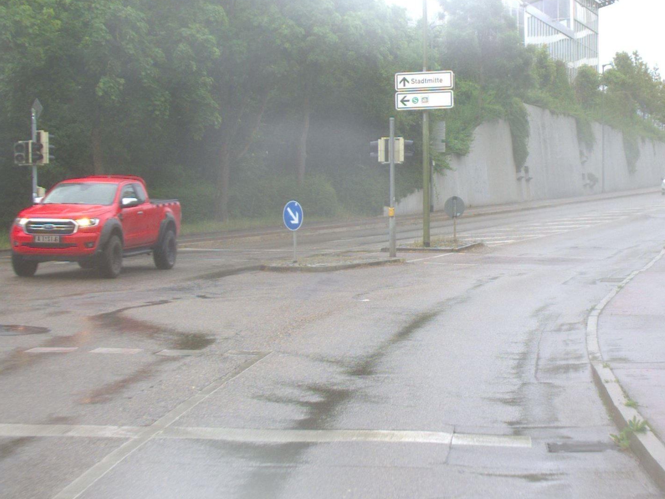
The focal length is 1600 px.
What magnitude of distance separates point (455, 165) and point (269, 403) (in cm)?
6064

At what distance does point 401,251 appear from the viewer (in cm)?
4100

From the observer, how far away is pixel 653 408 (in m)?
11.8

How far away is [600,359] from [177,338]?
16.4 ft

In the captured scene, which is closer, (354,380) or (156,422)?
(156,422)

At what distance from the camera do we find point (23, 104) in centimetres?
4727

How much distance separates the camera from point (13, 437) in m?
10.9

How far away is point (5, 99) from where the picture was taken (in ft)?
165

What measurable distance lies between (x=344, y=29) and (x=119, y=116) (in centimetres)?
760

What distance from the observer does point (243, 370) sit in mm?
15466

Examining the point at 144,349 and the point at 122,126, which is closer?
the point at 144,349

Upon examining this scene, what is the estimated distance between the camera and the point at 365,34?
49901mm

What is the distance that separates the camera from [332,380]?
14.8 metres

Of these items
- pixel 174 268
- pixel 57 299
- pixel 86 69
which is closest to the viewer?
pixel 57 299

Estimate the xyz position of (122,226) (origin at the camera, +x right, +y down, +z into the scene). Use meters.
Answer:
(-3.96, -0.43, 30.27)

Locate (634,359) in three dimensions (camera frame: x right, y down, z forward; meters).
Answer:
(3.16, 1.14, 16.60)

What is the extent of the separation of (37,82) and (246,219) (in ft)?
47.4

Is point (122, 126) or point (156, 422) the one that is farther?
point (122, 126)

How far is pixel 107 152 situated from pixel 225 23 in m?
5.29

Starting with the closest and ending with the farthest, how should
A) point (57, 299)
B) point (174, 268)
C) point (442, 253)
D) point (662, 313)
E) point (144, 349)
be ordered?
point (144, 349), point (662, 313), point (57, 299), point (174, 268), point (442, 253)

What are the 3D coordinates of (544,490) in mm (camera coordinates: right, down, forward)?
(1207, 1361, 9071)

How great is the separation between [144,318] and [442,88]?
20.2 metres

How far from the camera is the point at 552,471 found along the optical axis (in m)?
9.62
